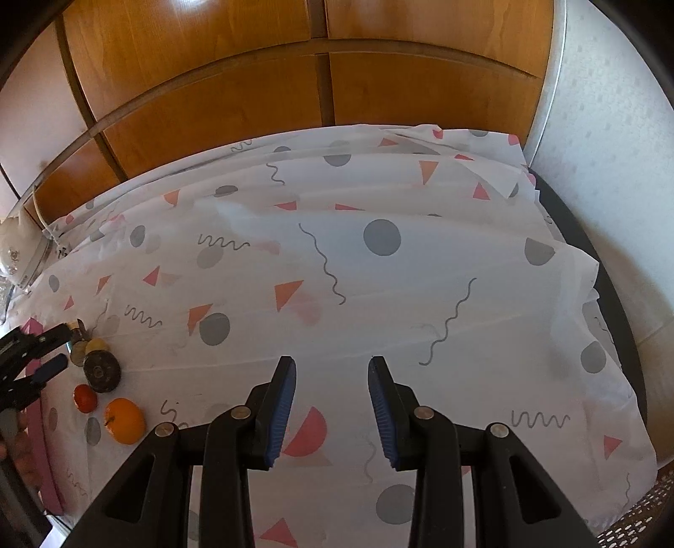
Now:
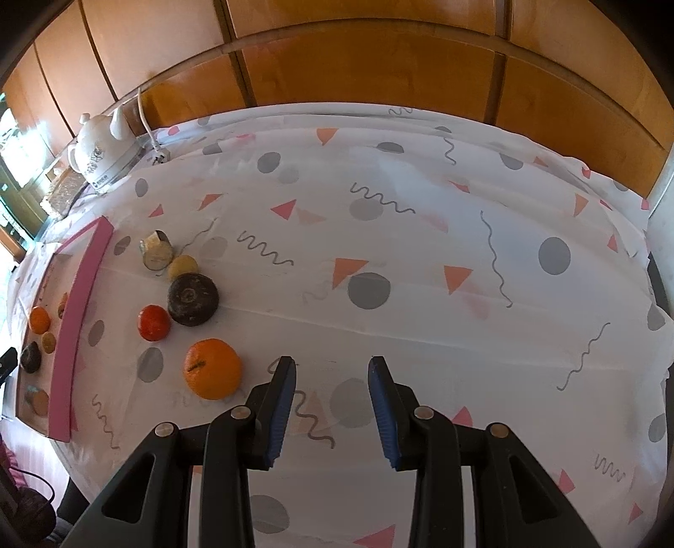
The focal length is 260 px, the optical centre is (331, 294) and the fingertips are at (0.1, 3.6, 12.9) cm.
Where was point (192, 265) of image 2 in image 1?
[100, 344]
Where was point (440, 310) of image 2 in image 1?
[273, 328]
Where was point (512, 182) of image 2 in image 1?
[343, 178]
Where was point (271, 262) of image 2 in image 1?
[148, 327]
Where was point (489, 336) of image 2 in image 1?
[324, 337]
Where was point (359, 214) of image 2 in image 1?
[205, 263]
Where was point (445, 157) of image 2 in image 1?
[274, 181]
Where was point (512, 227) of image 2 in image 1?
[334, 226]
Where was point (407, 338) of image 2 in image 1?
[248, 360]
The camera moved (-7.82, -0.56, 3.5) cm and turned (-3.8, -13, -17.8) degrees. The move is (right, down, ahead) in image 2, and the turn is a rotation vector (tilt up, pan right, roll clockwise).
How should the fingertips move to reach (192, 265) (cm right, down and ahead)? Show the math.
Match in image 1: (100, 344)
Lens distortion: too large to triangulate
Estimated depth ≈ 19.1 cm
Right of the camera ≈ -11.4 cm
Down from the camera ≈ -2.3 cm
Offset = (right, down, depth) - fingertips = (-11.4, -2.3, 19.1) - (0.1, 3.6, 12.9) = (-11.5, -5.9, 6.2) cm
Would closing now pinch that exact spot? no
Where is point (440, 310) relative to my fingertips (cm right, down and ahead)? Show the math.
Match in image 1: (273, 328)
Lens distortion: too large to triangulate
Estimated depth ≈ 16.6 cm
Right of the camera ≈ 7.5 cm
Down from the camera ≈ 1.1 cm
Offset = (right, down, depth) - fingertips = (7.5, 1.1, 16.6) - (0.1, 3.6, 12.9) = (7.4, -2.5, 3.7) cm
Would closing now pinch that exact spot? no
